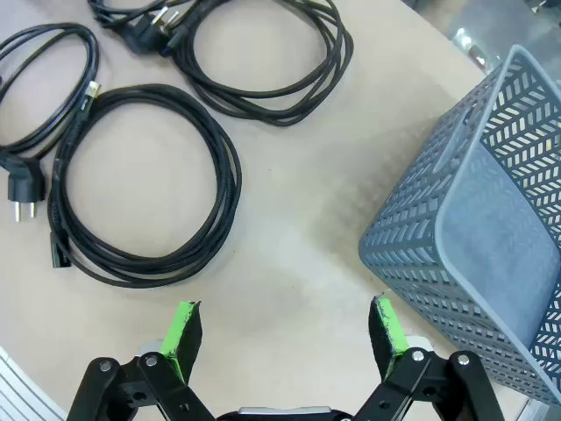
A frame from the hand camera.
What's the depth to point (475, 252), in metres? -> Close to 0.285 m.
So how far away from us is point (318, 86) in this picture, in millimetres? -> The depth is 257 mm.
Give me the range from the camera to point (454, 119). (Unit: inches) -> It's roughly 8.9 in from the lens.
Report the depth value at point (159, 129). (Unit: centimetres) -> Around 25.4 cm.
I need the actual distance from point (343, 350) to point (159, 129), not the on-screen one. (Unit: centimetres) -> Approximately 24.7 cm.
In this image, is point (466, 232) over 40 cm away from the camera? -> no
